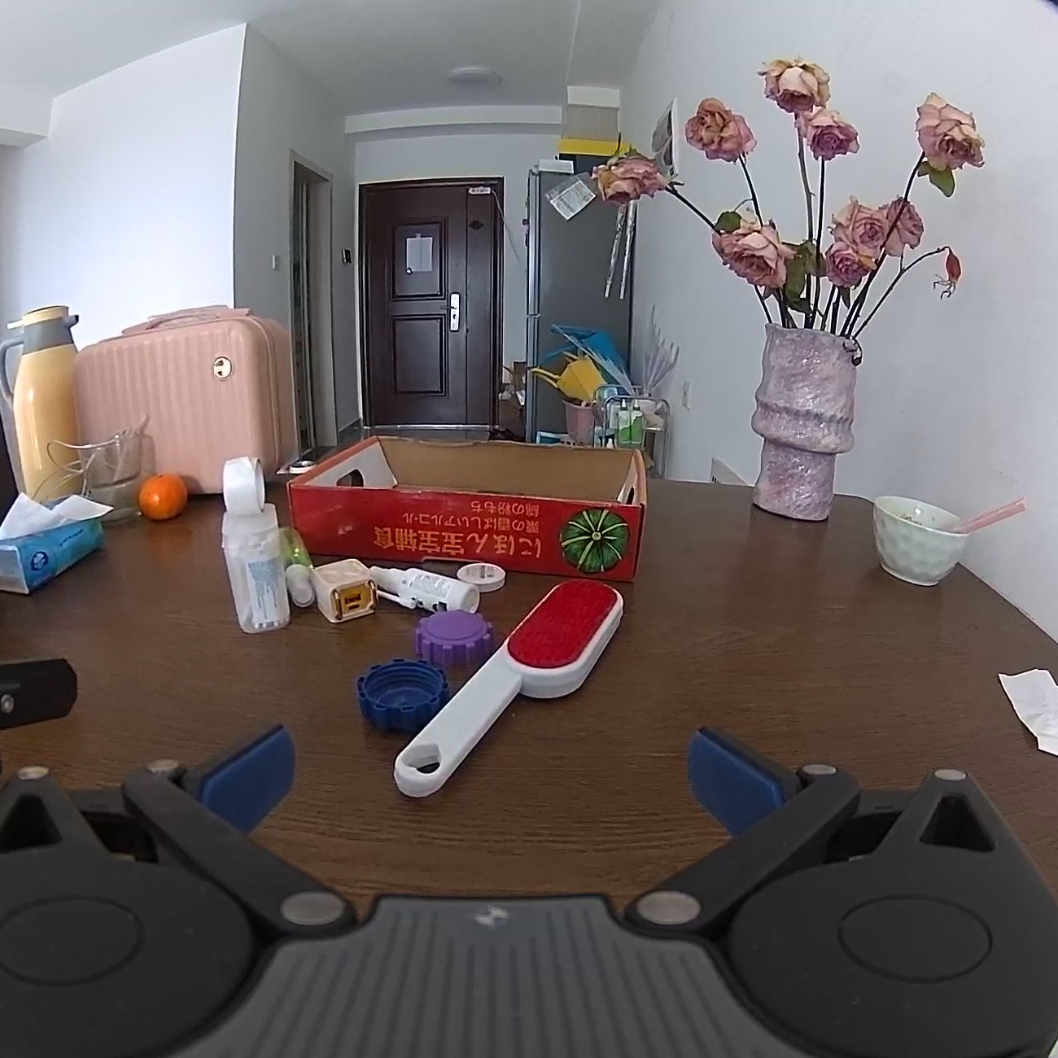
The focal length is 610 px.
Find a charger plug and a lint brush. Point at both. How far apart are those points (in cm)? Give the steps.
Charger plug: at (346, 595), depth ≈ 44.6 cm
Lint brush: at (517, 668), depth ≈ 35.9 cm
Difference in the image plane ≈ 13.1 cm
Depth difference = 44.6 − 35.9 = 8.7 cm
Straight-line distance = √(difference in the image plane² + depth difference²) = √(13.1² + 8.7²) = 15.7 cm
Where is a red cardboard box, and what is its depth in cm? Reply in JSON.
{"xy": [468, 530], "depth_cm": 52.5}
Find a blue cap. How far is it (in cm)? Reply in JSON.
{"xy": [403, 692], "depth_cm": 34.8}
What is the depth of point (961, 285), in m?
0.515
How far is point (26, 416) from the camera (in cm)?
67.8
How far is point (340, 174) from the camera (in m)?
3.744
